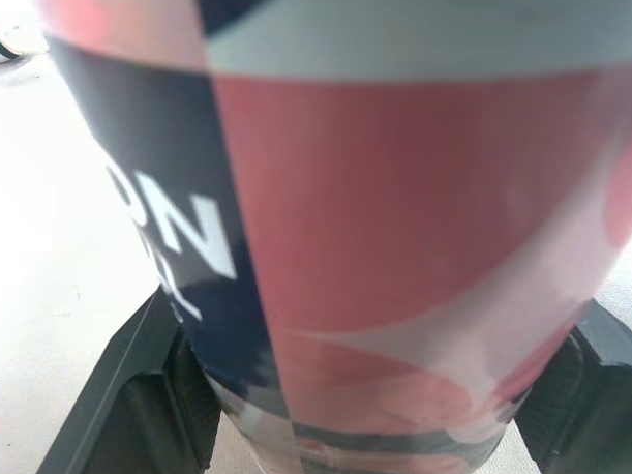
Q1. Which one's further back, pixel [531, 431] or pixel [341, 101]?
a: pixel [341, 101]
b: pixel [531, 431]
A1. b

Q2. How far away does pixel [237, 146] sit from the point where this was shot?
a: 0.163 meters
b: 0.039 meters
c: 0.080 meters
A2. b

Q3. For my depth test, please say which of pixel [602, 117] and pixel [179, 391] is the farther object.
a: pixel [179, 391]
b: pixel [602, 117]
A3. a

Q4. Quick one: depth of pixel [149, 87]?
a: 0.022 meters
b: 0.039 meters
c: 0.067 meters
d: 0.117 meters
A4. b

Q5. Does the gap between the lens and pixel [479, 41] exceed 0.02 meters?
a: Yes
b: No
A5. a

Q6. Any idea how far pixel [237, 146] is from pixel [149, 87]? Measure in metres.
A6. 0.010 meters.

